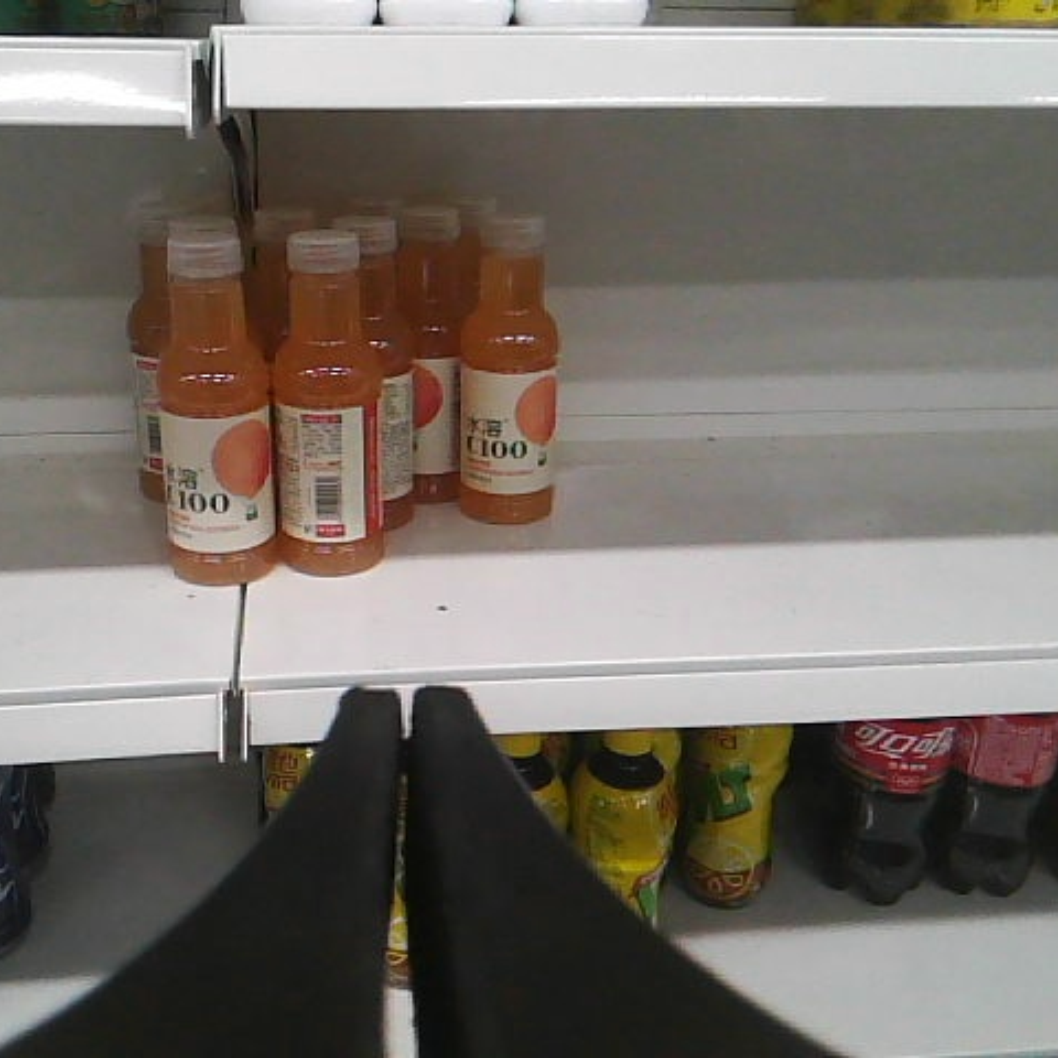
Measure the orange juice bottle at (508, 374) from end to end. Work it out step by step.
True size ≈ 19.6 cm
Opposite edges: (506, 523), (512, 217)
Size in the image = sqrt((512 - 506)^2 + (523 - 217)^2) = 306 px
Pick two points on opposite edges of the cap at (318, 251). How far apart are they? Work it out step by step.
True size ≈ 3.8 cm
Opposite edges: (287, 251), (358, 251)
Size in the image = 358 - 287 = 71 px
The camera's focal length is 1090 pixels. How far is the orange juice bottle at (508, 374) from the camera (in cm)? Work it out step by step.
Distance from the camera = focal length * true size / size in the image = 1090 * 19.6 / 306 = 69.8 cm
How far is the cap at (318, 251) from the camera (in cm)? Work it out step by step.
Distance from the camera = focal length * true size / size in the image = 1090 * 3.8 / 71 = 58.3 cm
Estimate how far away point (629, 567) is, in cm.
66.7
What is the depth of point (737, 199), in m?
0.824
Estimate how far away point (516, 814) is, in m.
0.089
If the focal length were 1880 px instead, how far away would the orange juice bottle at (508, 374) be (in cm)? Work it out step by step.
Distance from the camera = focal length * true size / size in the image = 1880 * 19.6 / 306 = 120.4 cm
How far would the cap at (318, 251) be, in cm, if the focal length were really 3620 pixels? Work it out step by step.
Distance from the camera = focal length * true size / size in the image = 3620 * 3.8 / 71 = 193.7 cm
